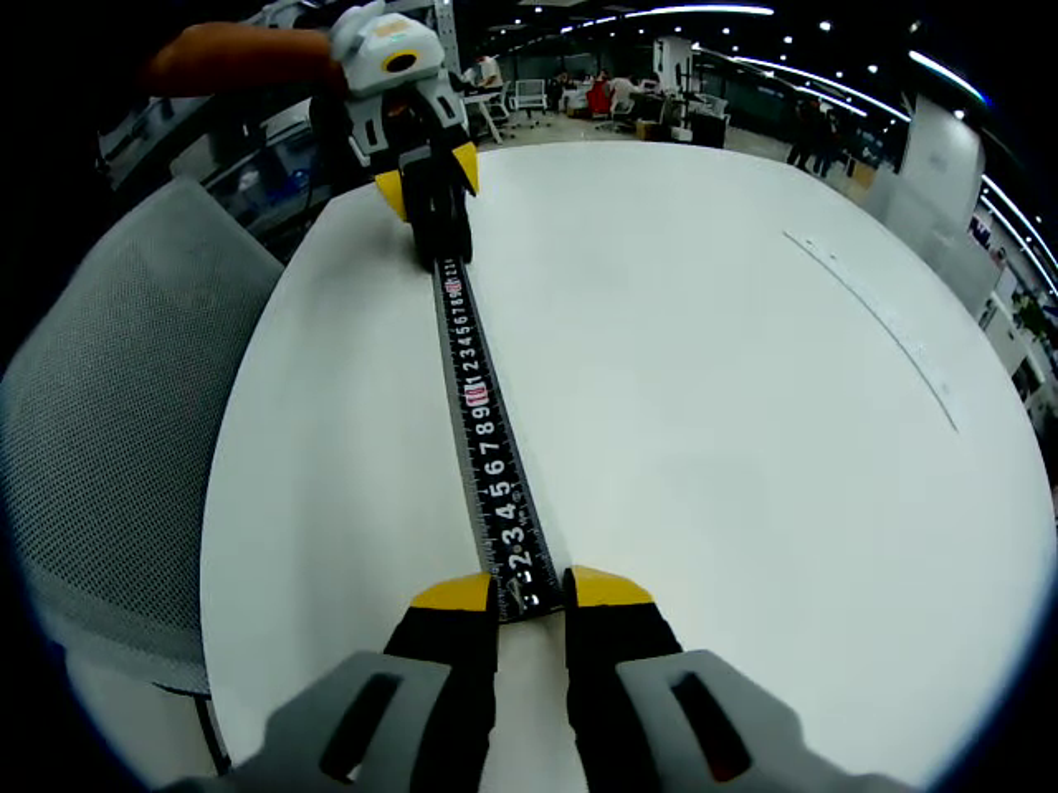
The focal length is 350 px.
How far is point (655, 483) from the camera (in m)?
0.150
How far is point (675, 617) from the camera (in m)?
0.115
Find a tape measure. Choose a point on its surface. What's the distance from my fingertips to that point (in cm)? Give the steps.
Where the fingertips would meet: pixel (545, 568), depth ≈ 12.5 cm
Tape measure: pixel (513, 546), depth ≈ 12.0 cm
Ahead = object depth − fingertip depth = 12.0 − 12.5 = -0.5 cm
Right of the fingertips ≈ -1.2 cm
Down from the fingertips ≈ -1.2 cm
Straight-line distance = √(ahead² + right² + down²) = √((-0.5)² + (-1.2)² + (-1.2)²) = 1.8 cm
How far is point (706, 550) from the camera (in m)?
0.129
